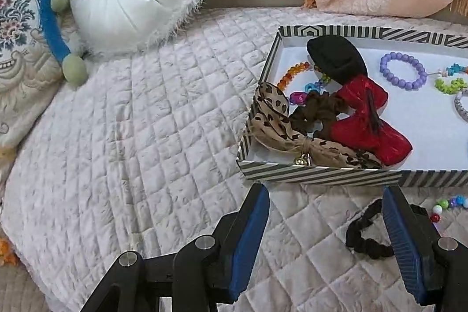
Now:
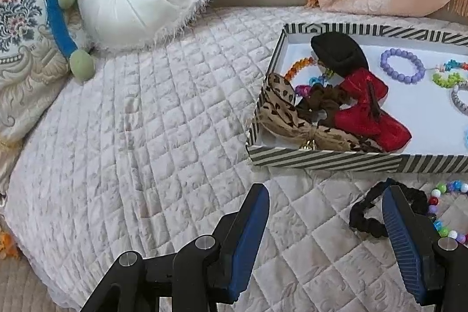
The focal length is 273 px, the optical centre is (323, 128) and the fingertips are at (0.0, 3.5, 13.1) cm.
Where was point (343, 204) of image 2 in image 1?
[339, 221]
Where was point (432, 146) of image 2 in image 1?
[434, 159]
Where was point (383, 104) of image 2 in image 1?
[382, 113]
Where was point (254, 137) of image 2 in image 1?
[246, 151]
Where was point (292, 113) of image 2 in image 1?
[285, 125]
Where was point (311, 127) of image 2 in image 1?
[306, 140]
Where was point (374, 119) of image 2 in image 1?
[373, 130]
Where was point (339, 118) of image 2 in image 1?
[336, 129]
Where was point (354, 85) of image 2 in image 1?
[353, 93]
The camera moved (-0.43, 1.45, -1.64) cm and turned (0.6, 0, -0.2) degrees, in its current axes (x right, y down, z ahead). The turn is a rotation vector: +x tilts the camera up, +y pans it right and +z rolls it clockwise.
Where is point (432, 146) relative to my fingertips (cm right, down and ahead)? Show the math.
In image 1: (434, 159)
Lens distortion: small
Corrected for the turn = (434, 159) rotated by (-0.6, 0, 0.2) degrees = (434, 162)
Disparity in y = 162 - 146 = 16 px
Pixels from centre = 162 - 128 = 34 px
Depth = (focal length · move down - pixels from centre · move ahead) / disparity = (273 · 1.45 - 34 · (-1.64)) / 16 = (395.85 - (-55.76)) / 16 = 451.61 / 16 = 28.2 cm
Right of the camera ≈ 12.0 cm
Down from the camera ≈ 2.0 cm
From the fingertips = (right, down, depth) - fingertips = (12.0, 2.0, 28.2) - (0.0, 3.5, 13.1) = (12.0, -1.5, 15.1) cm
If I closed now, would that point be between the fingertips? no
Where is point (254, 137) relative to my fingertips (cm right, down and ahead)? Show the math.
In image 1: (246, 151)
Lens distortion: small
Corrected for the turn = (246, 151) rotated by (-0.6, 0, 0.2) degrees = (246, 154)
Disparity in y = 154 - 137 = 17 px
Pixels from centre = 154 - 128 = 26 px
Depth = (focal length · move down - pixels from centre · move ahead) / disparity = (273 · 1.45 - 26 · (-1.64)) / 17 = (395.85 - (-42.64)) / 17 = 438.49 / 17 = 25.8 cm
Right of the camera ≈ -6.7 cm
Down from the camera ≈ 0.9 cm
From the fingertips = (right, down, depth) - fingertips = (-6.7, 0.9, 25.8) - (0.0, 3.5, 13.1) = (-6.7, -2.6, 12.7) cm
If I closed now, would that point be between the fingertips? no
